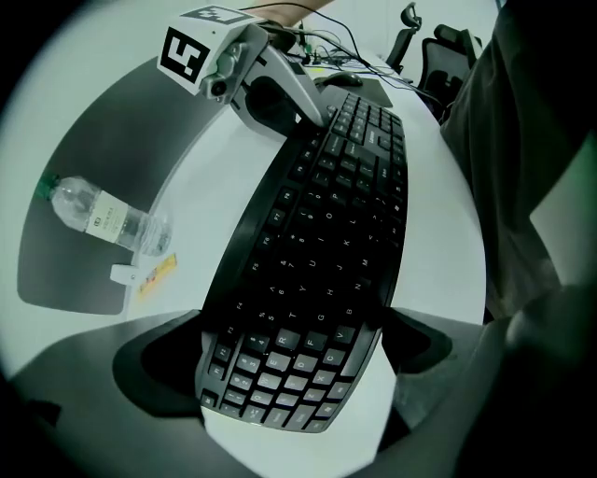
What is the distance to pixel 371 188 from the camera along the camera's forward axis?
0.378ft

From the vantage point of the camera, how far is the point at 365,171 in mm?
114

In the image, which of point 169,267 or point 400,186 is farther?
point 169,267

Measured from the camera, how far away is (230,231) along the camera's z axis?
0.574ft

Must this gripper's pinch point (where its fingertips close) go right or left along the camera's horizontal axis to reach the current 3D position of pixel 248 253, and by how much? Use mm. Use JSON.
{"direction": "left", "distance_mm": 41}

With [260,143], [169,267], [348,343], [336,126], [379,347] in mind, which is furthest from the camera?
[260,143]

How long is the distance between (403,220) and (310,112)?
0.434ft

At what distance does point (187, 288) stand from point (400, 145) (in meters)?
0.339

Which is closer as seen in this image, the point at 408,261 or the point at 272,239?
the point at 272,239

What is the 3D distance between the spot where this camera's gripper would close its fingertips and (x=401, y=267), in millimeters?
99

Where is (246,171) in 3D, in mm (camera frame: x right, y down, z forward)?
(-84, -111, 207)

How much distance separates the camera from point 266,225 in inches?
3.75

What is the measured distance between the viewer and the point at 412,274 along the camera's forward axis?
117 mm

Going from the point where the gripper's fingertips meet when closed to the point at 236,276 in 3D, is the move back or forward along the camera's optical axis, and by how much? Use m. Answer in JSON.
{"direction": "back", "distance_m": 0.025}

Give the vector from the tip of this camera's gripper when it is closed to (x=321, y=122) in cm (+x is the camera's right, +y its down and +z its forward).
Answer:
(1.4, -16.9, 0.5)

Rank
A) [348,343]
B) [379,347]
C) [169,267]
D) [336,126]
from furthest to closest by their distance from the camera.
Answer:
[169,267], [336,126], [379,347], [348,343]

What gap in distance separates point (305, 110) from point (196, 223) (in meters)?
0.214

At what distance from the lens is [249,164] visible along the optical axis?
0.211m

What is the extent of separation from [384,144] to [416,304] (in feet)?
0.575

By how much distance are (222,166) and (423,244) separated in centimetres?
32.7

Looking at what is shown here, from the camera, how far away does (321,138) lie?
119 millimetres

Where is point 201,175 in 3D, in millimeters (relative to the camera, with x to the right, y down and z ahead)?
(-193, -126, 231)

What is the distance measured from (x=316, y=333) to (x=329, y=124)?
0.192 m

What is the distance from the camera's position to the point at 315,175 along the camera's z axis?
108mm

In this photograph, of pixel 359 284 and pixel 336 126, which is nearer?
pixel 359 284

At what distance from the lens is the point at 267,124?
14.3 cm

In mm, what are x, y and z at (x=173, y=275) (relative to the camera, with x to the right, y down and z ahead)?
(-197, 57, 174)
